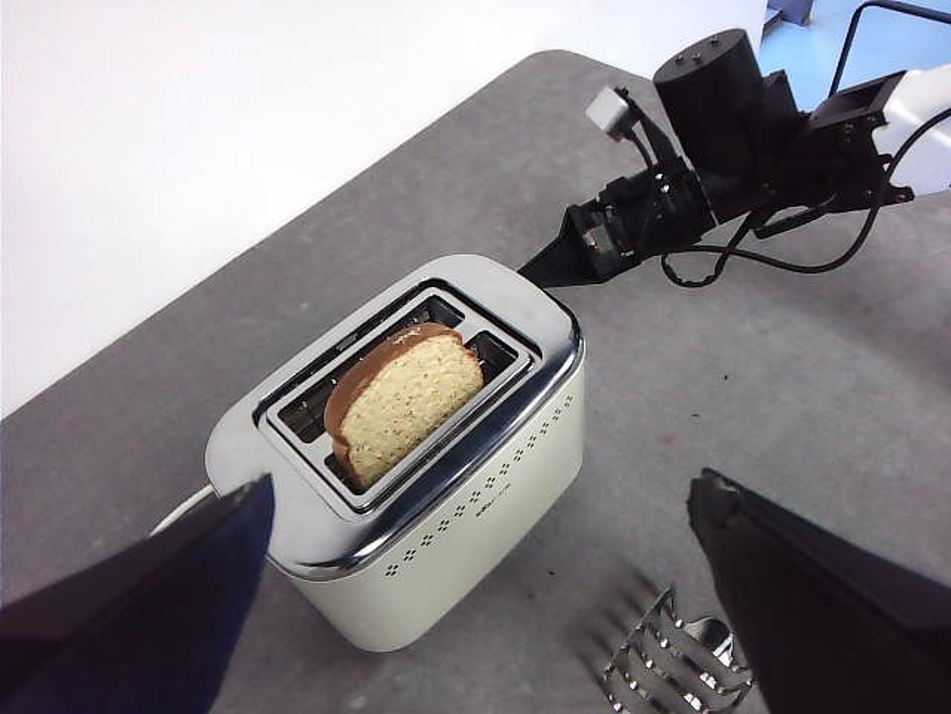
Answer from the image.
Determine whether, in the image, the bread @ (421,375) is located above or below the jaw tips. Above.
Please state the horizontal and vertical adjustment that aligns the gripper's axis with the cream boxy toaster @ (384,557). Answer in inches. Left 2.3 inches and down 6.8 inches.
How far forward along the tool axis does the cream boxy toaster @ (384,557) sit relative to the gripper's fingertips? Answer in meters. Roughly 0.209 meters.
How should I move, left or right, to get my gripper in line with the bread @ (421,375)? Left.
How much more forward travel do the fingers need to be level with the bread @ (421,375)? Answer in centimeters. Roughly 26.9 centimeters.
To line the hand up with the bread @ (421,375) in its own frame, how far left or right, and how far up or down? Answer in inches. Left 1.6 inches and down 3.3 inches.
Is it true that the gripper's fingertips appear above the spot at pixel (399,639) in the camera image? Yes.
